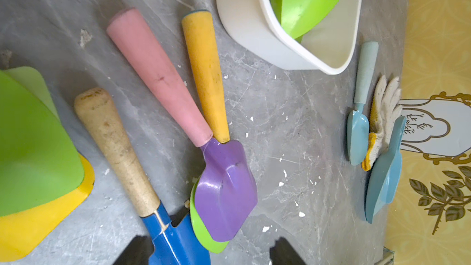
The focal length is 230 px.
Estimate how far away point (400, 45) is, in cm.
55.9
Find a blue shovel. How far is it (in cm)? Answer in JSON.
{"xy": [179, 261], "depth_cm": 19.6}
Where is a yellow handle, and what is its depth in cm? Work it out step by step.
Pixel: (197, 21)
Edges: (194, 79), (221, 75)
Size in pixels = √((221 - 194)² + (79 - 75)²) = 27 px
Actual size ≈ 2.2 cm
Depth = focal length · actual size / size in pixels = 230 · 2.2 / 27 = 18.7 cm
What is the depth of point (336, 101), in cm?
37.2
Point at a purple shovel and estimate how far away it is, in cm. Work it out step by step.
Pixel: (225, 196)
Edges: (134, 8), (242, 224)
Size in pixels = √((242 - 134)² + (224 - 8)²) = 241 px
Actual size ≈ 19.5 cm
Depth = focal length · actual size / size in pixels = 230 · 19.5 / 241 = 18.6 cm
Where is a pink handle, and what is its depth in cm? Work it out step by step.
Pixel: (128, 30)
Edges: (149, 87), (175, 68)
Size in pixels = √((175 - 149)² + (87 - 68)²) = 32 px
Actual size ≈ 2.2 cm
Depth = focal length · actual size / size in pixels = 230 · 2.2 / 32 = 15.8 cm
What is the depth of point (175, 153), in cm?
20.1
